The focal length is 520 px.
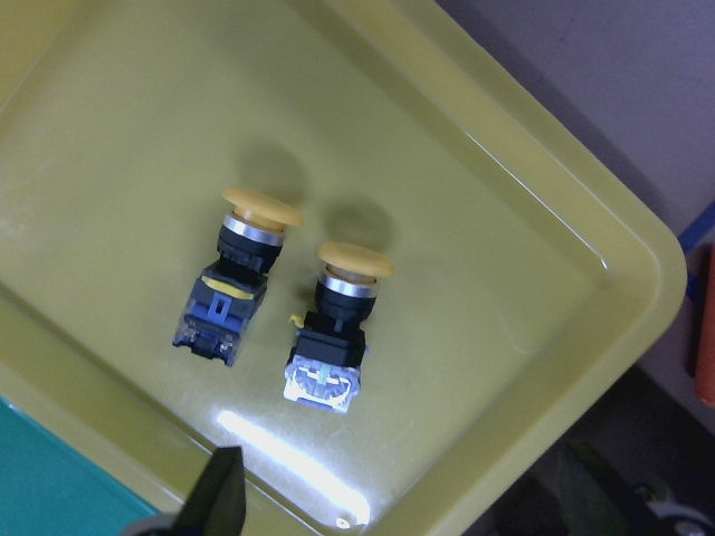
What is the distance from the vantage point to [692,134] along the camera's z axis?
0.256 m

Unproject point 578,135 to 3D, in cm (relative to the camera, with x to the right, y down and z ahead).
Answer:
(10.7, -6.5, 25.6)

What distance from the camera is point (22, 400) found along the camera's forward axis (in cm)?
24.1

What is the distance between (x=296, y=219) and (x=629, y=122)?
0.556 ft

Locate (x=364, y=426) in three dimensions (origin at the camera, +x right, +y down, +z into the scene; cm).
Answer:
(0.3, 8.5, 27.9)

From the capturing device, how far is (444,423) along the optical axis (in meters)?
0.279

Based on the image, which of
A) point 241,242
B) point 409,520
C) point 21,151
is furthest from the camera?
point 409,520

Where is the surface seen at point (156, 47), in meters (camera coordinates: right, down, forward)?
(-0.095, -0.104, 0.243)

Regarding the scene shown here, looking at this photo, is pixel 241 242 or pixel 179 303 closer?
pixel 241 242

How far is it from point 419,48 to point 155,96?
12.6 centimetres

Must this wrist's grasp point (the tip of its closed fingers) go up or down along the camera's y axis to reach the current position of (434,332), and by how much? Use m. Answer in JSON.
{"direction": "up", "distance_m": 0.024}

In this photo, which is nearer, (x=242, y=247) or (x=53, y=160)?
(x=242, y=247)

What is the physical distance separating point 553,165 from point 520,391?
116 millimetres

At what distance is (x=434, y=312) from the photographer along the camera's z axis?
0.880ft

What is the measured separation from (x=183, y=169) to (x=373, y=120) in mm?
95

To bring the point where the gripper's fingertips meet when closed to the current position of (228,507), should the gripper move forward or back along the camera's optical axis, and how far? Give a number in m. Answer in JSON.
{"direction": "back", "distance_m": 0.031}

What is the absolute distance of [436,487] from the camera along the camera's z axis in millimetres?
274

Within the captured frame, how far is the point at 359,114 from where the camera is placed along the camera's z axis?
25.0 centimetres

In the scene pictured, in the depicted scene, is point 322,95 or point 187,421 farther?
point 187,421

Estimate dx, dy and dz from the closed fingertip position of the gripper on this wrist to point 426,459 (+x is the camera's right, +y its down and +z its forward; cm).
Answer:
(2.4, 4.7, 12.3)

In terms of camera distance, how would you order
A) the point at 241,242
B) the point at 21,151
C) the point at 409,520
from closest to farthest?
the point at 241,242 → the point at 21,151 → the point at 409,520

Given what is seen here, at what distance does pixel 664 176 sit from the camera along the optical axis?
10.22 inches

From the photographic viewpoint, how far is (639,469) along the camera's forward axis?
0.941ft

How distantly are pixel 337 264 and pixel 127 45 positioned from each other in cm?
14.3

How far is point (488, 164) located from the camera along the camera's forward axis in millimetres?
255

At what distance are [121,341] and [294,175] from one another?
12.4cm

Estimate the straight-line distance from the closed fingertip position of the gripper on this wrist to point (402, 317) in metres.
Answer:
0.114
